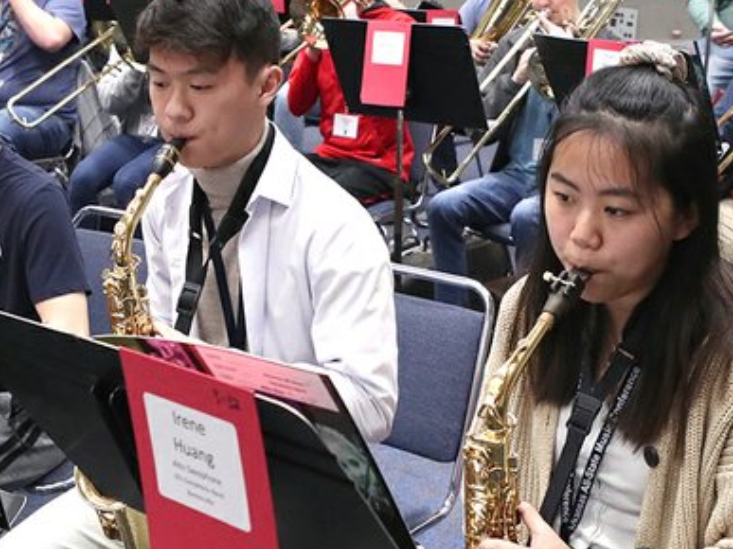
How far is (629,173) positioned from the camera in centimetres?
164

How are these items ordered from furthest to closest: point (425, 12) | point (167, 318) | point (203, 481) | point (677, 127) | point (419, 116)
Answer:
1. point (425, 12)
2. point (419, 116)
3. point (167, 318)
4. point (677, 127)
5. point (203, 481)

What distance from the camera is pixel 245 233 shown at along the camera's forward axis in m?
2.24

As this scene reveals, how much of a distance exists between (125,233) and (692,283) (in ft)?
3.84

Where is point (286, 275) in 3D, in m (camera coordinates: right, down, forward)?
(-0.15, 0.00, 2.21)

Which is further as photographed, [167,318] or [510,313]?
[167,318]

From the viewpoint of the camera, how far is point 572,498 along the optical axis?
1812 millimetres

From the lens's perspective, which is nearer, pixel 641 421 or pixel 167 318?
pixel 641 421

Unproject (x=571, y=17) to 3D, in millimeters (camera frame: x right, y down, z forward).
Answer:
(881, -1103, 5224)

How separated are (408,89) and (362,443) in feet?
11.0

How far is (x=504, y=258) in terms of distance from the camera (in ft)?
18.1

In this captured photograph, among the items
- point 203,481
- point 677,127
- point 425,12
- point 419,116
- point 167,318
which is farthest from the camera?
point 425,12

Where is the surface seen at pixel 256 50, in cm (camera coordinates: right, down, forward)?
(-20, -41, 220)

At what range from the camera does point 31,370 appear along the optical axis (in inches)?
60.0

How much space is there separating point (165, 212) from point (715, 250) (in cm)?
114

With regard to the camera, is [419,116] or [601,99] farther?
[419,116]

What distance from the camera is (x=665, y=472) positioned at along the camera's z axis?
1699mm

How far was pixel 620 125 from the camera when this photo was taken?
5.41 feet

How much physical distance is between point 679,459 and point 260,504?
2.42 feet

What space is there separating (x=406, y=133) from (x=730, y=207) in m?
1.46

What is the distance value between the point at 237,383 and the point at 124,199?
400 cm

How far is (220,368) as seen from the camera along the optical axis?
4.10ft

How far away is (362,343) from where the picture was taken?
212cm
